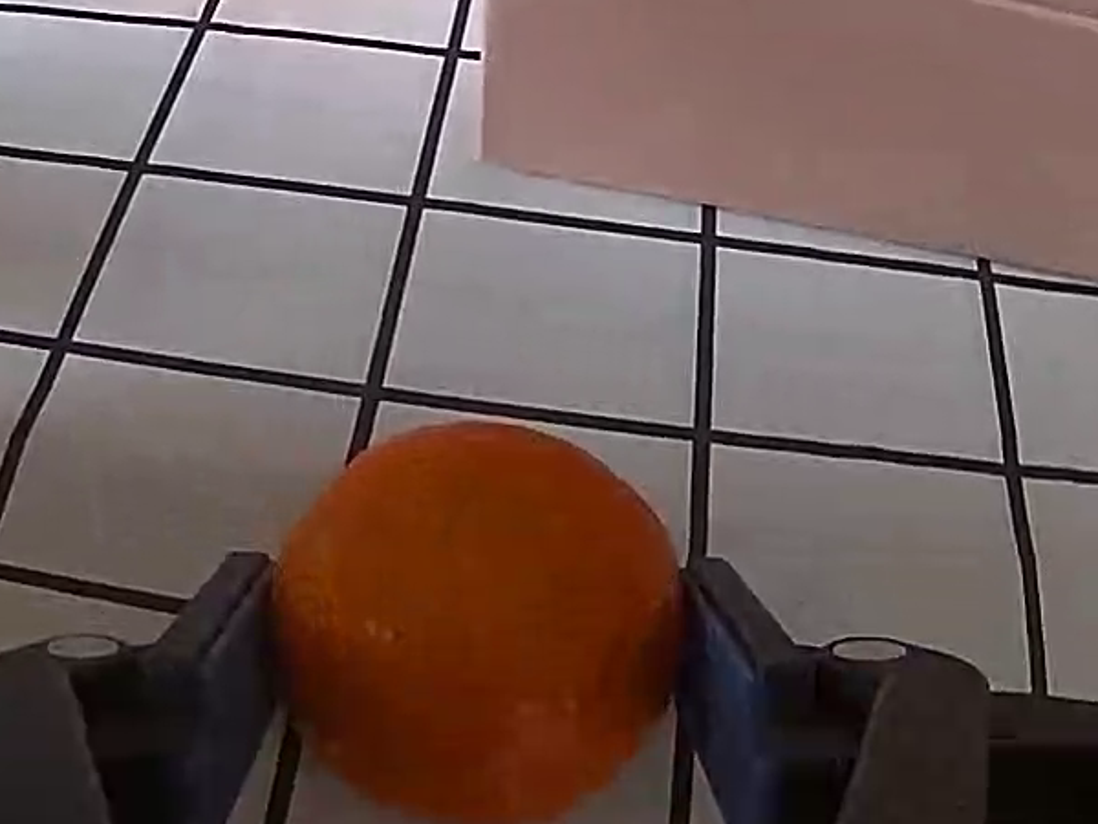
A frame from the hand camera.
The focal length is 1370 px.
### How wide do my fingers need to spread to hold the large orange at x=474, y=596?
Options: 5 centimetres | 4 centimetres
4 centimetres

